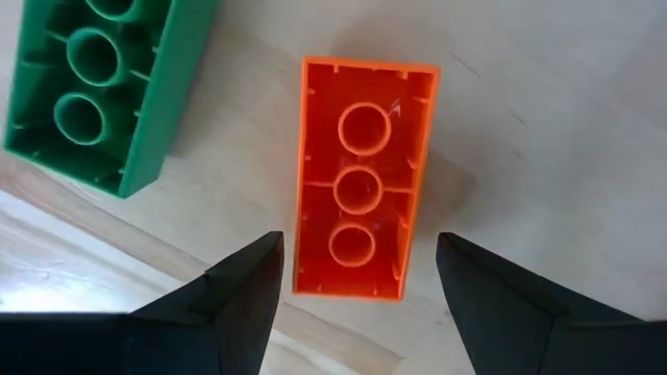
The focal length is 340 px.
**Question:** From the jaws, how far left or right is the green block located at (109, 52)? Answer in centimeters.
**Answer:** 7 cm to the left

